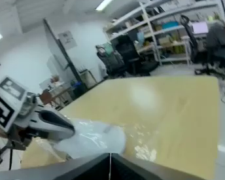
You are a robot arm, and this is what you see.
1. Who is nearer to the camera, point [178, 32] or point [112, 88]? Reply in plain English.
Of point [178, 32] and point [112, 88], the one in front from the camera's view is point [112, 88].
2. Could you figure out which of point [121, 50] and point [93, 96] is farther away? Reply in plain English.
Measured from the camera, the farther of point [121, 50] and point [93, 96] is point [121, 50].
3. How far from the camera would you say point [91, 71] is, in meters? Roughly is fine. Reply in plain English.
Point [91, 71] lies at roughly 3.5m from the camera.
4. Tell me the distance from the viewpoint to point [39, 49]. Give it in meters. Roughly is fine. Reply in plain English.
Point [39, 49] sits 2.6m from the camera.
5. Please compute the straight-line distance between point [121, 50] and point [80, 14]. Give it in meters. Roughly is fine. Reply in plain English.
The segment joining point [121, 50] and point [80, 14] has a length of 2.8m.
